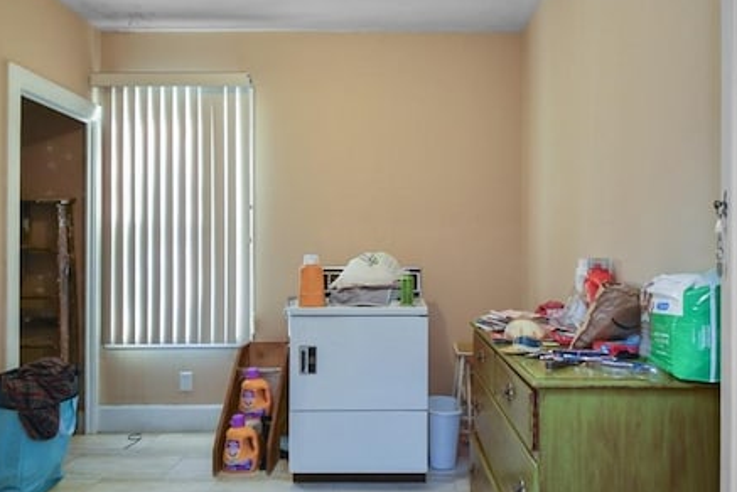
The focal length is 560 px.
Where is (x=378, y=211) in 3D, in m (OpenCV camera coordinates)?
(0.08, -0.22, 3.67)

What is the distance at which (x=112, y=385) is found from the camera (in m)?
3.73

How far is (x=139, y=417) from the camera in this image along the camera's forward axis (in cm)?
370

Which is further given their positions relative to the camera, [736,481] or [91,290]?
[91,290]

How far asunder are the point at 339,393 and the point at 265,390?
727 millimetres

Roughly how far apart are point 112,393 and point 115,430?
0.24 metres

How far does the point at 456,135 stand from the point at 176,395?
249 cm

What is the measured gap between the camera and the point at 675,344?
1182mm

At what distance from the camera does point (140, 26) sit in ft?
12.2

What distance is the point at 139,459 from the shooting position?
3.26 meters

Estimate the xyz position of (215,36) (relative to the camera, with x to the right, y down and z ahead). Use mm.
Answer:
(-977, -1351, 3744)

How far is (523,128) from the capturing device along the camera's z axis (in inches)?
140

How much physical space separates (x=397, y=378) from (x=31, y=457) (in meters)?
1.71

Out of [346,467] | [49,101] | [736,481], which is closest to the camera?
[736,481]

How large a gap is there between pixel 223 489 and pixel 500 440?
1.70m

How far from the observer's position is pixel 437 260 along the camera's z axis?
3.65m

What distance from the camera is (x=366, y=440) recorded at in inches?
109

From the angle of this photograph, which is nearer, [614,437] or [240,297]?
[614,437]

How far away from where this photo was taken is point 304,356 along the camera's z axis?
9.14 feet

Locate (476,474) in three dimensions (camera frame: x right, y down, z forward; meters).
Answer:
(0.44, 0.92, 2.19)

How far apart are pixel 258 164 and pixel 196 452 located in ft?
5.93

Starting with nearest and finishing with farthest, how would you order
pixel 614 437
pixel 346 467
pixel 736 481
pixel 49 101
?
1. pixel 736 481
2. pixel 614 437
3. pixel 346 467
4. pixel 49 101

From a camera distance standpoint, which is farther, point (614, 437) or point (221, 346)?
point (221, 346)
